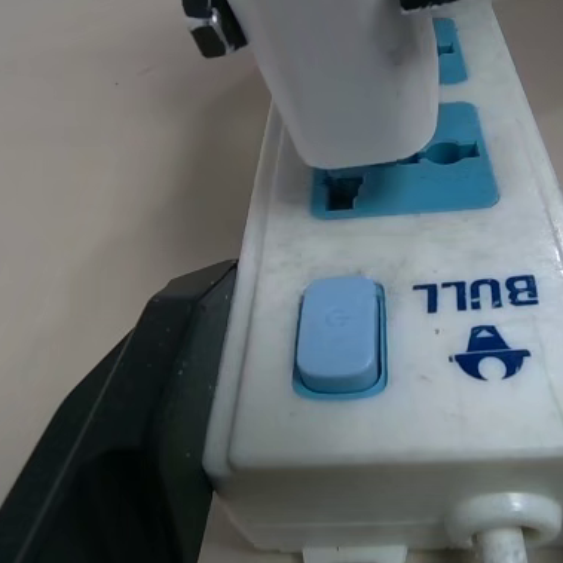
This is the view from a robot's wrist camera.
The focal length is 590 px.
<question>Seen from the camera, is the motion left or right when the hand shifts sideways from where the blue socket at pixel (461, 165) is to where the blue switch at pixel (337, 340) is?
(A) right
(B) left</question>
<answer>B</answer>
<question>In the camera image, which one lacks the other on its left side: the charger at pixel (321, 24) or the blue socket at pixel (461, 165)?
(A) the blue socket
(B) the charger</question>
<answer>B</answer>
<question>If you ran a tape measure from the lens to each object, which of the charger at pixel (321, 24) or the blue socket at pixel (461, 165) would give the smaller reading?
(A) the charger
(B) the blue socket</question>
<answer>A</answer>
